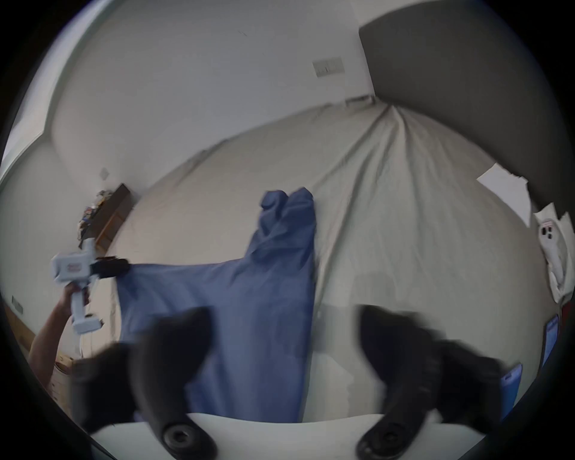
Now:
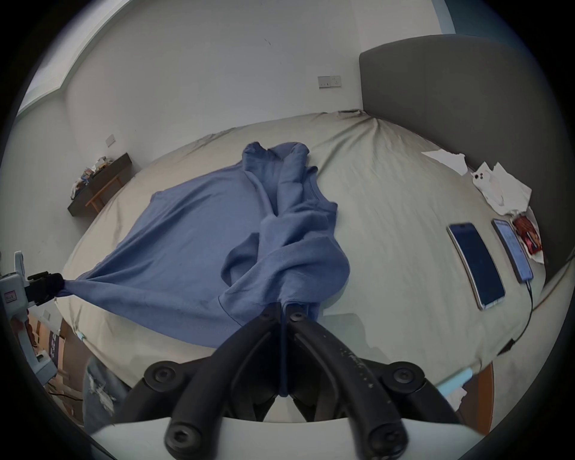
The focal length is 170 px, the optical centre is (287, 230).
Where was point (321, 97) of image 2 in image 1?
[321, 86]
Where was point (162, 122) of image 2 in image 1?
[148, 148]
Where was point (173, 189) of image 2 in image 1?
[147, 266]
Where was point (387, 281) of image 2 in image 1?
out of view
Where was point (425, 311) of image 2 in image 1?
out of view
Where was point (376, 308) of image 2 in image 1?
out of view
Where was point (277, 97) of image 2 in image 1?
[268, 95]
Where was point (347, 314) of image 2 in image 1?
out of view
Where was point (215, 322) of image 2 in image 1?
out of view
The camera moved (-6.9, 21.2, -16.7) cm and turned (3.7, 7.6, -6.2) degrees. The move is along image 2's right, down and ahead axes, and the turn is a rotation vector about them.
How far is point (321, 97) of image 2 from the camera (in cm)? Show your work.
Match in image 1: (321, 86)
Lens distortion: too large to triangulate
Estimated depth: about 101.7 cm
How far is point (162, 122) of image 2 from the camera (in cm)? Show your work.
Match in image 1: (148, 148)
Lens distortion: too large to triangulate
Estimated depth: about 101.9 cm
